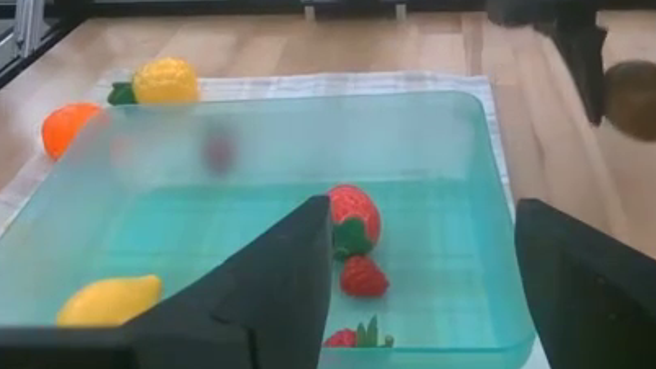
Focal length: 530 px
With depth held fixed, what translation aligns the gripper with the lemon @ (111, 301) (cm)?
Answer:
left 13.7, down 10.7
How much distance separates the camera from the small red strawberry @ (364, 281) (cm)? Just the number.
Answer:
29.1
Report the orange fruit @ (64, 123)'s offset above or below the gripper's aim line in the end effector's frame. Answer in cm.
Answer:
down 6.8
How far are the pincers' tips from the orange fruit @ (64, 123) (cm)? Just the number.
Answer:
38.2
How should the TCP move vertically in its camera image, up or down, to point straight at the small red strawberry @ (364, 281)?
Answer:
down
